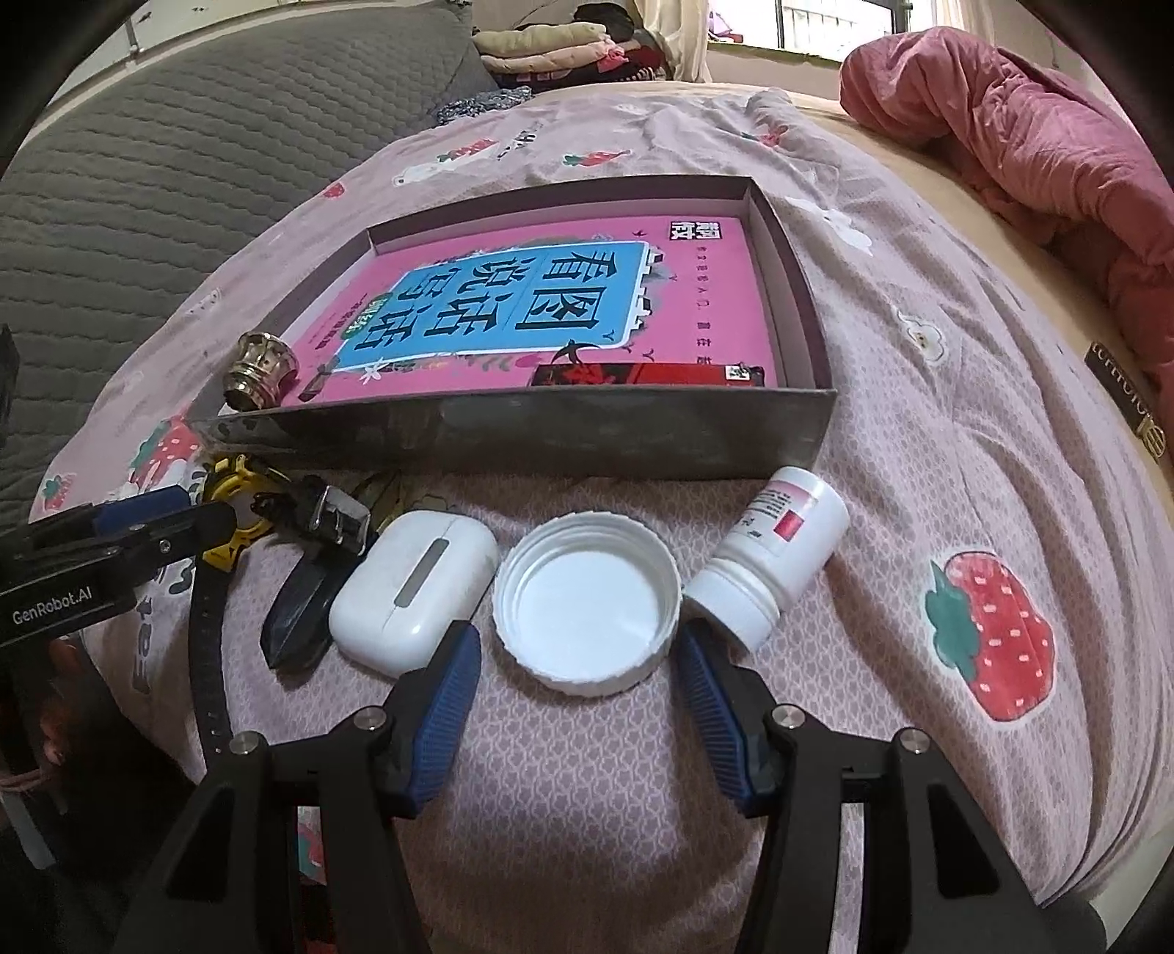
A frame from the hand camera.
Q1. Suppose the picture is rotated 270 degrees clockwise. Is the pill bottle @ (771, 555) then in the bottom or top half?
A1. top

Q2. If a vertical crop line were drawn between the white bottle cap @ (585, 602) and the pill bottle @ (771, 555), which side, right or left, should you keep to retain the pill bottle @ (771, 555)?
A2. right

